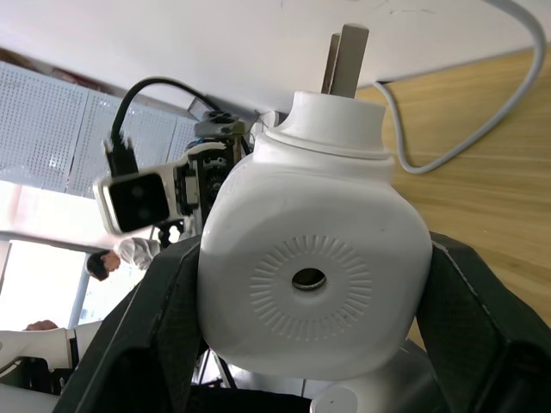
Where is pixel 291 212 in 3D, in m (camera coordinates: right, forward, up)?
(0.004, 0.075, -0.001)

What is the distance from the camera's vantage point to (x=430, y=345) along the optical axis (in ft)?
0.276

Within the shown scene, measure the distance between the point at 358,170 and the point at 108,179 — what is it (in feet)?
0.668

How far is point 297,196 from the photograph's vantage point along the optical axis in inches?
2.96

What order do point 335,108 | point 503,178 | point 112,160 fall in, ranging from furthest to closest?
1. point 503,178
2. point 112,160
3. point 335,108

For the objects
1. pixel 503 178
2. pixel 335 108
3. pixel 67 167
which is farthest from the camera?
pixel 67 167

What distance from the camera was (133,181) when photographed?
0.237 metres

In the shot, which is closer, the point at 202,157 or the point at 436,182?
the point at 202,157

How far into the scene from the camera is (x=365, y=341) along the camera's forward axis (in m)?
0.087

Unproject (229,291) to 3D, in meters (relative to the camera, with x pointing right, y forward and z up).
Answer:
(-0.011, 0.081, -0.020)

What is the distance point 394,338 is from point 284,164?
0.053m

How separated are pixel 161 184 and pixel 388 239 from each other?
0.671 ft

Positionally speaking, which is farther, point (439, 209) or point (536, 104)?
point (439, 209)

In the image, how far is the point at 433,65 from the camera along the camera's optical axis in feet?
1.318

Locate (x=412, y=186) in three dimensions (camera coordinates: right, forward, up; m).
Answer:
(0.166, 0.399, 0.026)

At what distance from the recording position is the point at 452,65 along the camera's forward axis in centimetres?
38.8

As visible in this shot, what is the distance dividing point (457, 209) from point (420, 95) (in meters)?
0.169

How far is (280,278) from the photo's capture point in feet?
0.268

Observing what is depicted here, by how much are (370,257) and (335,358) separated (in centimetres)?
3.1

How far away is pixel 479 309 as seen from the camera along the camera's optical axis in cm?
6.3

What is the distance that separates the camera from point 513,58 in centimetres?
31.8

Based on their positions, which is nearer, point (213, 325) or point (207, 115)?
point (213, 325)

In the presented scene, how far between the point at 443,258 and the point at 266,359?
5.2cm
